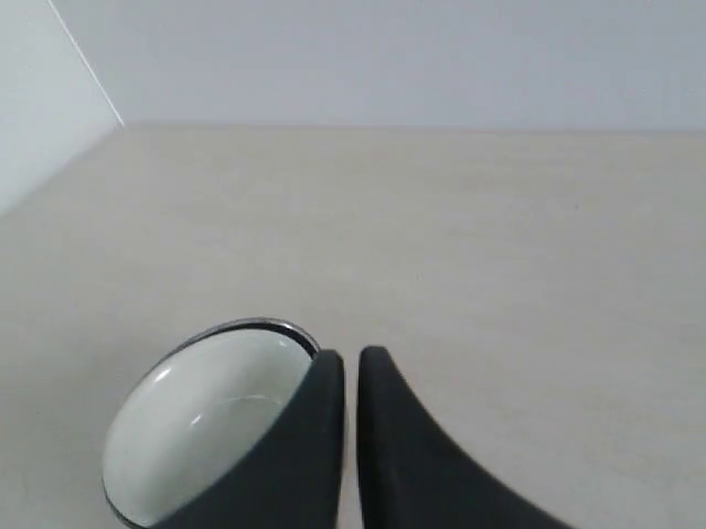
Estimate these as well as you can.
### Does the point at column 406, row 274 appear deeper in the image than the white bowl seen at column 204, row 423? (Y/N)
Y

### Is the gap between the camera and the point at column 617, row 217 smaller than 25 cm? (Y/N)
N

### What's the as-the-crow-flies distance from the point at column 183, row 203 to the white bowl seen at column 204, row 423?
Approximately 42.2 cm

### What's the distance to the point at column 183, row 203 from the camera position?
Approximately 72.2 cm

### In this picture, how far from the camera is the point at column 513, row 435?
Approximately 34.9 cm

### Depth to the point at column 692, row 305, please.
Approximately 38.4 cm

